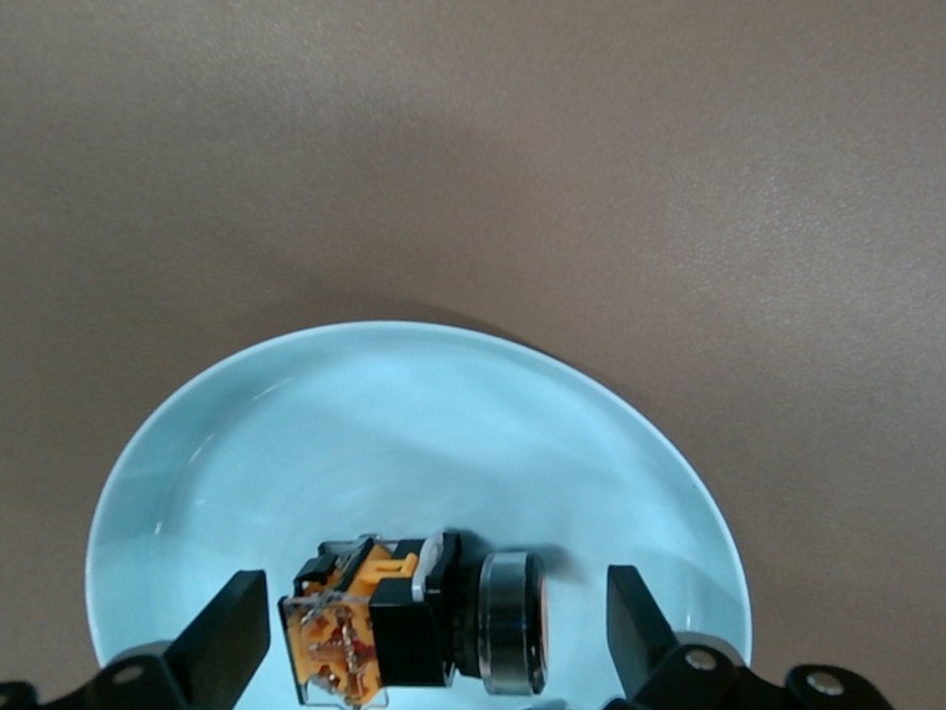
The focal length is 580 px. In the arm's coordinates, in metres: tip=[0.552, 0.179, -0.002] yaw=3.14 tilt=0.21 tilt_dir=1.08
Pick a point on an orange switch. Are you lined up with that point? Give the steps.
Orange switch: at (420, 616)
Where the gripper would land: (441, 578)
Gap right in the image ≈ -0.002 m
Gap up in the image ≈ 0.006 m (as if seen from straight overhead; perspective puts the point's pixel below the landing spot)
Image right, in the arm's axes = (cos(yaw), sin(yaw)) = (cos(3.14), sin(3.14)) = (-1.000, 0.002)
Image up, in the arm's axes = (-sin(yaw), cos(yaw)) = (-0.002, -1.000)
Move = gap right × image right + gap up × image up = -0.002 × (-1.000, 0.002) + 0.006 × (-0.002, -1.000) = (0.002, -0.006) m
Goal = tip + move = (0.552, 0.179) + (0.002, -0.006) = (0.554, 0.173) m
Length of the move = √(0.002² + (-0.006)²) = 0.006 m
Lined up (within 0.02 m)? 0.006 < 0.02, so yes
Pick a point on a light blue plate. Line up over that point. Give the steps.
Light blue plate: at (444, 429)
Where the gripper would land: (441, 578)
Gap right in the image ≈ 0.001 m
Gap up in the image ≈ 0.044 m
Image right, in the arm's axes = (cos(yaw), sin(yaw)) = (cos(3.14), sin(3.14)) = (-1.000, 0.002)
Image up, in the arm's axes = (-sin(yaw), cos(yaw)) = (-0.002, -1.000)
Move = gap right × image right + gap up × image up = 0.001 × (-1.000, 0.002) + 0.044 × (-0.002, -1.000) = (-0.001, -0.044) m
Goal = tip + move = (0.552, 0.179) + (-0.001, -0.044) = (0.551, 0.135) m
Length of the move = √((-0.001)² + (-0.044)²) = 0.044 m
Lined up before the move (within 0.02 m)? 0.044 ≥ 0.02, so no
